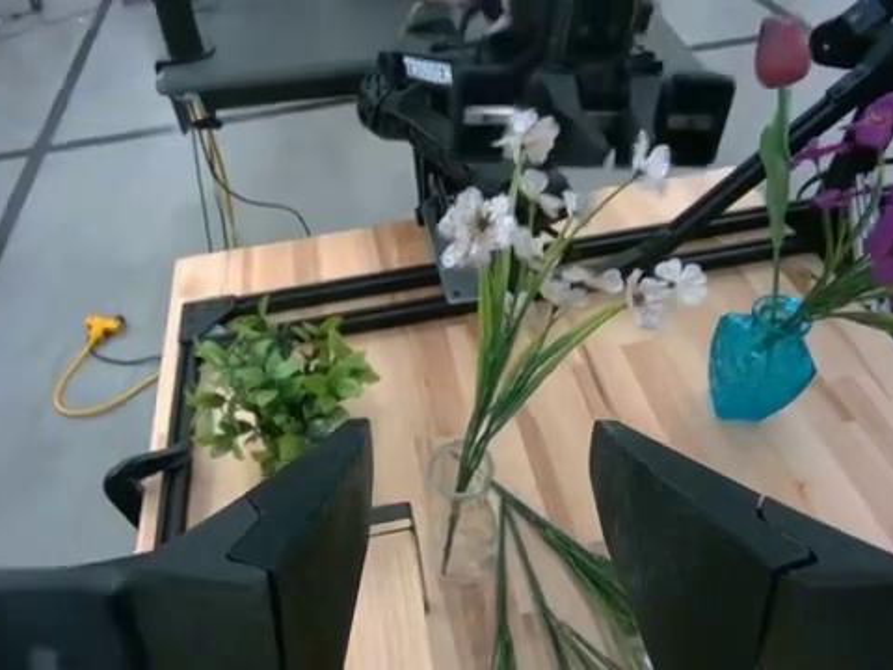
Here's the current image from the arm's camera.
Sideways adjustment for the leafy potted plant @ (285,373)? Use mm. No need to be exact. Spell it out. -> one hundred twenty millimetres to the left
What is the forward (approach-axis) distance from the jaw tips to the leafy potted plant @ (285,373)? Use mm. No need to be exact. Spell it out. -> three hundred twenty-two millimetres
